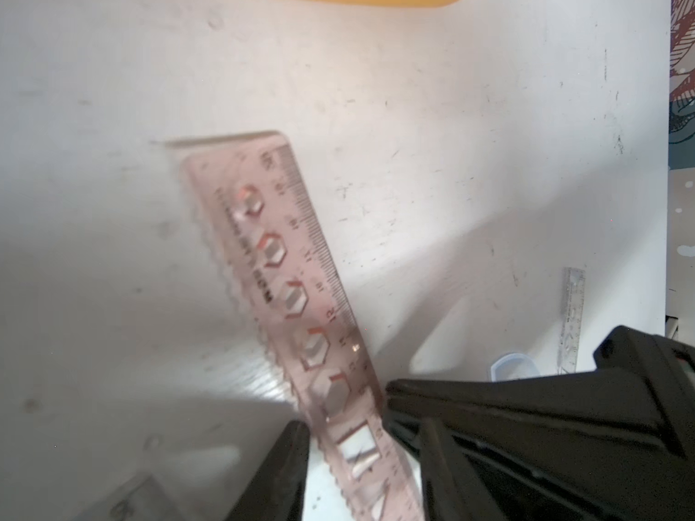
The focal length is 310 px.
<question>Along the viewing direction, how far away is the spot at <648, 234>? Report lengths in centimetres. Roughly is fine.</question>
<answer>Roughly 33cm from the viewpoint.</answer>
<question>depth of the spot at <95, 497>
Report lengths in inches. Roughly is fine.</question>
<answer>That's 3in.</answer>
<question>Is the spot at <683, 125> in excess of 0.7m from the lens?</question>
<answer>no</answer>
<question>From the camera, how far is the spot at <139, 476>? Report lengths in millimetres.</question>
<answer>The spot at <139, 476> sits about 77mm away.</answer>
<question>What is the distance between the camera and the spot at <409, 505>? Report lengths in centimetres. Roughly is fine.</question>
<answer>Maybe 13cm.</answer>
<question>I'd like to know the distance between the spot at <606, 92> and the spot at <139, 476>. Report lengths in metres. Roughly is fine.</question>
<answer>Straight line: 0.34m.</answer>
